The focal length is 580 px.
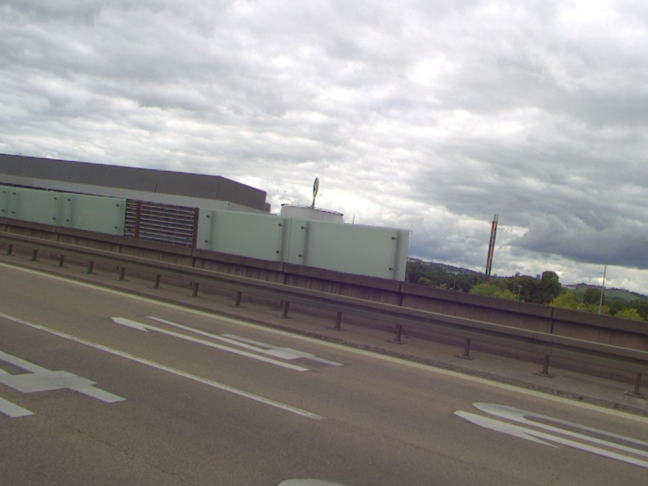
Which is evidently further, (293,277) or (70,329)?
(293,277)

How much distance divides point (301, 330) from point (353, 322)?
1878 millimetres

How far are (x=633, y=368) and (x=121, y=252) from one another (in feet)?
44.3

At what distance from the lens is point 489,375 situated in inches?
328

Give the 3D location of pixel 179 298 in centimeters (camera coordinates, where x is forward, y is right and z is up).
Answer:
(1299, -314, -117)

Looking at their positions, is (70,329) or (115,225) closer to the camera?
(70,329)

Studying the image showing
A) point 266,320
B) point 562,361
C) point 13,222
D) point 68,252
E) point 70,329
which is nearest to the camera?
point 70,329

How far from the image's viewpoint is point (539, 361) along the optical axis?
9.68 metres

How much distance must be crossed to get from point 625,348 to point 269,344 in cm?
572

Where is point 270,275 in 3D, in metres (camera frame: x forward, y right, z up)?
(13.44, -1.20, -0.72)

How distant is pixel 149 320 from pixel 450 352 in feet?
16.7

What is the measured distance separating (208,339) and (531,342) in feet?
16.0

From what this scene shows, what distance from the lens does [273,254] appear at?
1349 cm

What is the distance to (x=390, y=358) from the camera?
897 centimetres

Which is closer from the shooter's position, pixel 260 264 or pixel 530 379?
pixel 530 379

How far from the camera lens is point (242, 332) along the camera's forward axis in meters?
9.89

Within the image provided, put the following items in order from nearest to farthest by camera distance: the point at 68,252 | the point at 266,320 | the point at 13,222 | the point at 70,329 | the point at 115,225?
the point at 70,329, the point at 266,320, the point at 68,252, the point at 115,225, the point at 13,222

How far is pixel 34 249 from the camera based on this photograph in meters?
16.7

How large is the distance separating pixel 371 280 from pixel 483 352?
2683mm

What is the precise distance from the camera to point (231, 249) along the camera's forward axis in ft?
47.0

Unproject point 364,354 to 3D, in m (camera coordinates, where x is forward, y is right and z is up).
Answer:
(9.21, 0.67, -1.72)

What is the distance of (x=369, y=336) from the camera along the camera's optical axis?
35.0ft

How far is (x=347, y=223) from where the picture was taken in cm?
1239
